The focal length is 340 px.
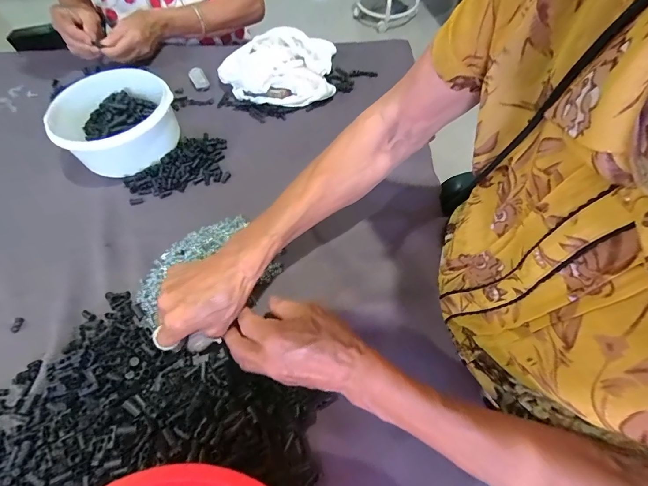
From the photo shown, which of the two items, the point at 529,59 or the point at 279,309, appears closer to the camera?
the point at 529,59

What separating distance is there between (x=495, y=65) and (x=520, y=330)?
0.211 m

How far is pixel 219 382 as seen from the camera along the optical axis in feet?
1.080

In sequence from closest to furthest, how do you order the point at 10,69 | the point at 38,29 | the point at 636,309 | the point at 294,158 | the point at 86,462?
the point at 636,309
the point at 86,462
the point at 294,158
the point at 10,69
the point at 38,29

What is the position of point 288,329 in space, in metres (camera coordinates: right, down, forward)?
(-0.030, 0.072, 0.284)

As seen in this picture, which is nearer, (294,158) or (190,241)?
(190,241)

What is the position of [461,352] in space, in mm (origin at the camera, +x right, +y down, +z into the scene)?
(135, 108, 335)

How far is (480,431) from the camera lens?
0.782ft

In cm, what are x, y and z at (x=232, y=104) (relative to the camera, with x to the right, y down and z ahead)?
(-15.6, -23.7, 57.9)

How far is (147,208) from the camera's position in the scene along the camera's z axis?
1.533ft

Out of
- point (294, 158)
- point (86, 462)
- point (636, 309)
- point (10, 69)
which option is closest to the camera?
point (636, 309)

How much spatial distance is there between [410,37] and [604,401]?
6.315 feet

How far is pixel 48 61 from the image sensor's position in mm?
656

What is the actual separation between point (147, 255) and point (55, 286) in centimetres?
10.6

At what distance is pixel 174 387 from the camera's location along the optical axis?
0.333m

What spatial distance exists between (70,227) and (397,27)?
5.716ft

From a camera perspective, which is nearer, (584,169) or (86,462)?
(584,169)

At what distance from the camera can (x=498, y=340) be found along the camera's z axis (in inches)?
11.82

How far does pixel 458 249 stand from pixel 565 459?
0.188m

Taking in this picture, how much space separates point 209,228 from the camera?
1.416ft

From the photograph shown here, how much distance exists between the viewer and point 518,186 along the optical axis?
27.9 centimetres

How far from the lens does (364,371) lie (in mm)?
267

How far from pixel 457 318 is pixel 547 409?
9.8 cm
